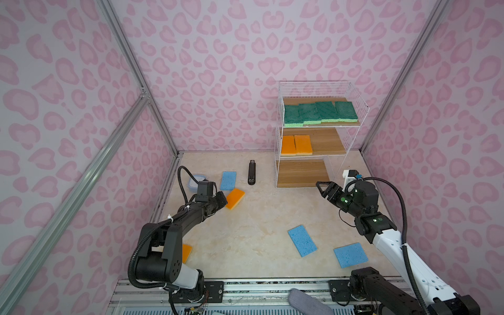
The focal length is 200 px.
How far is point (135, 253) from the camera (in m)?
0.40
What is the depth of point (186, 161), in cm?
119.2
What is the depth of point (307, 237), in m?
0.87
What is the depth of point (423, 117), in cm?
82.5
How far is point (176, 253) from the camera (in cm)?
45.7
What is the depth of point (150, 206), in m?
1.01
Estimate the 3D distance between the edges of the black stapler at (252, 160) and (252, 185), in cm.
14.9
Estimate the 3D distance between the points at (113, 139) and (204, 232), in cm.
52.6
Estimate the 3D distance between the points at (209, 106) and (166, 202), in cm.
55.1
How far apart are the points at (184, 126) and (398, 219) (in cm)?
123.3
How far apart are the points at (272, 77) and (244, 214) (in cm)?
67.0
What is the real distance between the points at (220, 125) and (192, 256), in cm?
68.5
